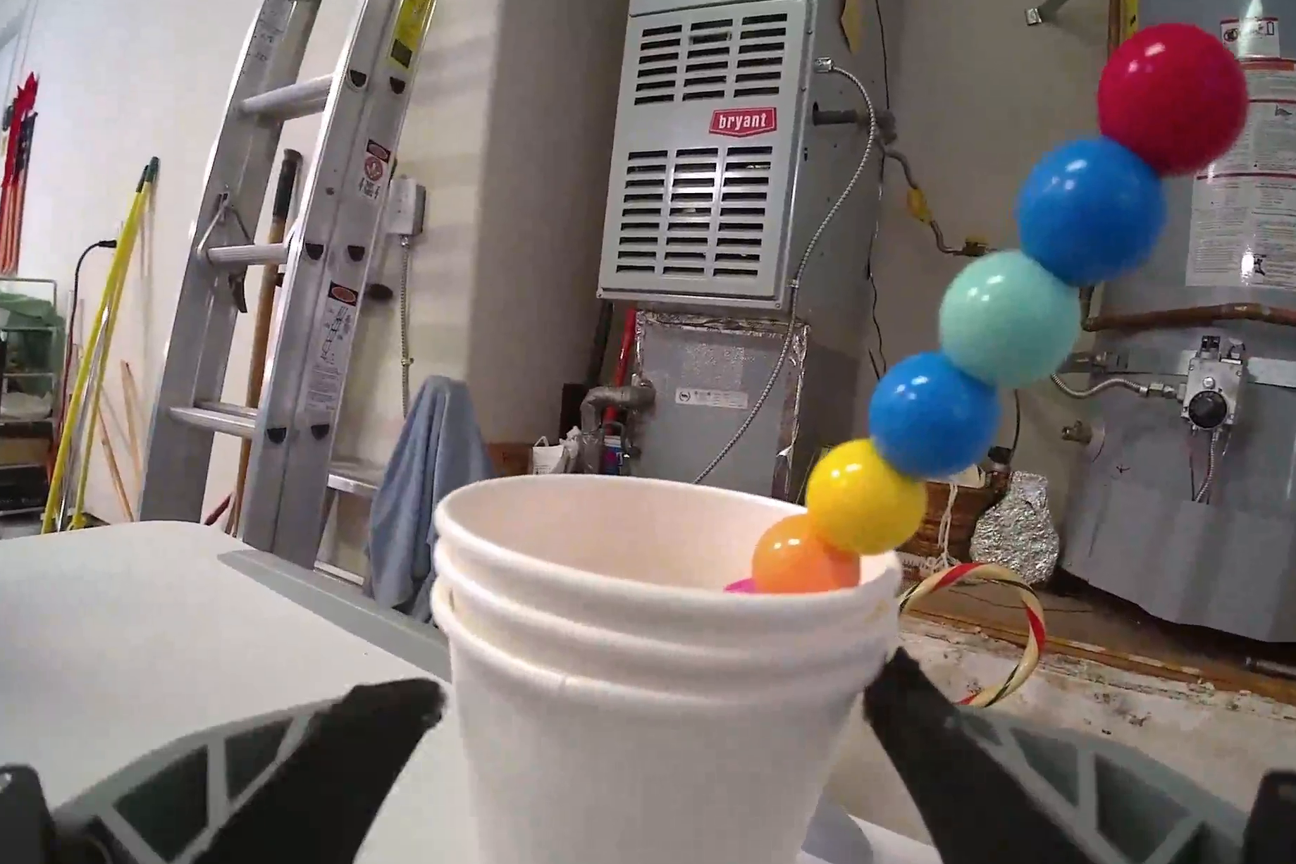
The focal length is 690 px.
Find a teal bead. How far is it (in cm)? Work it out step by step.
Location: (1006, 307)
Opposite edges: (952, 282), (1062, 361)
Size in the image = √((1062 − 952)² + (361 − 282)²) = 135 px
Physical size ≈ 1.6 cm
Depth = focal length × physical size / size in the image = 690 × 1.6 / 135 = 8.2 cm
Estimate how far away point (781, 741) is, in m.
0.092
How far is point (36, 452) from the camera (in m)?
2.338
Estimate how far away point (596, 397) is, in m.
1.393
